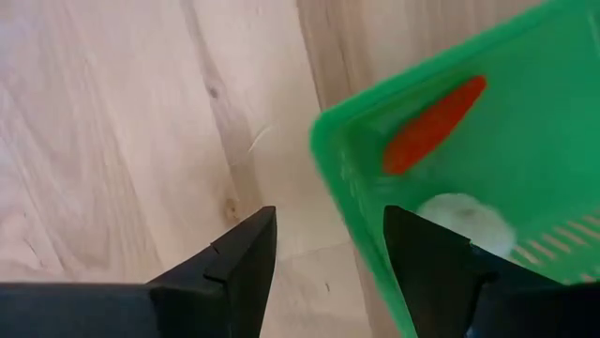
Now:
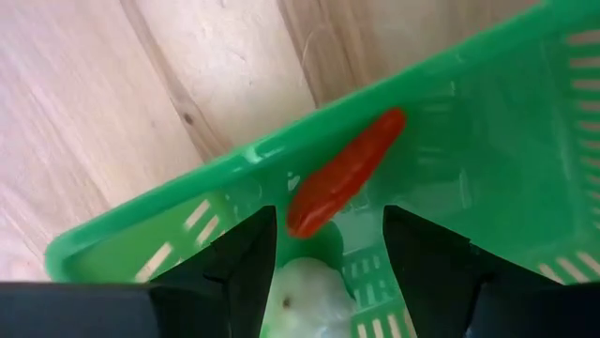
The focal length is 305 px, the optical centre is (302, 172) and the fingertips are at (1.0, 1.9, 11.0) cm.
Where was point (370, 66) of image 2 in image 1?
[362, 73]
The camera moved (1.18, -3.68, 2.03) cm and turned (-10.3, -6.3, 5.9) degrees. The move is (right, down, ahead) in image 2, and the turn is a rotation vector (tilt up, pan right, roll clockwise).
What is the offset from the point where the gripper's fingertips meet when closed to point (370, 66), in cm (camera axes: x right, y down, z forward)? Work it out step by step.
Match in image 1: (362, 73)
Lens distortion: small
With the camera's turn undone = (362, 73) rotated by (10.3, 6.3, -5.9) degrees = (390, -4)
Parallax in y = -4 - 66 = -70 px
Pixels from centre = -4 - 172 = -176 px
Depth = (focal length × move down - pixels from centre × move ahead) / parallax = (305 × (-3.68) - (-176) × 2.03) / (-70) = (-1122.4 - (-357.28)) / (-70) = -765.12 / (-70) = 10.9 cm
Right of the camera = (x - centre x) × depth / focal length = (370 - 302) × 10.9 / 305 = 2.4 cm
Down from the camera = (y - centre y) × depth / focal length = (66 - 172) × 10.9 / 305 = -3.8 cm
Offset = (right, down, depth) - fingertips = (2.4, -3.8, 10.9) - (1.0, 1.9, 11.0) = (1.4, -5.7, -0.1) cm
Between the fingers? no
